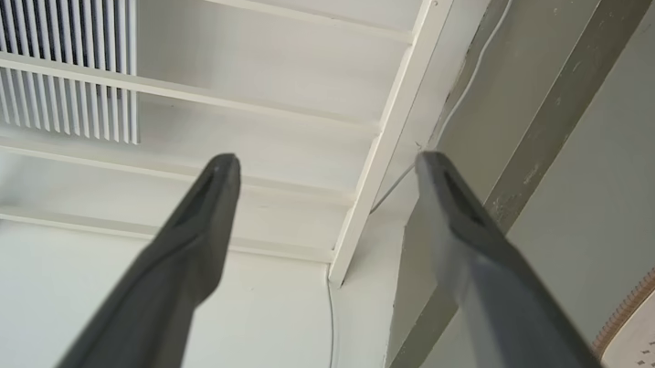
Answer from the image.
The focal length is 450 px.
Query: which one is more distant point (485, 304) or point (323, 194)
Format: JSON
Result: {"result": "point (323, 194)"}
Query: between point (26, 68) and point (357, 77) which is further from camera
Format: JSON
Result: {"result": "point (357, 77)"}
Query: What is the Euclidean distance between point (631, 99) and point (26, 68)? I need it in m. Format: JSON
Result: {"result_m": 1.032}
